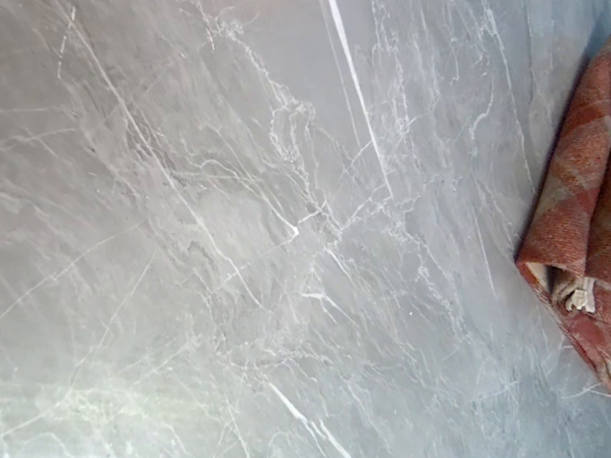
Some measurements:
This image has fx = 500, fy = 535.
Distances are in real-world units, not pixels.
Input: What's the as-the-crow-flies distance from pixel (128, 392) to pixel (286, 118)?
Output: 12.8 centimetres.
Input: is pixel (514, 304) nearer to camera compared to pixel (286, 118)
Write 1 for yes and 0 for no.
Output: 0
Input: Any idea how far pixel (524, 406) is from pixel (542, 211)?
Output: 13.5 centimetres.
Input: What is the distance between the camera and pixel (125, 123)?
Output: 17.2 centimetres.
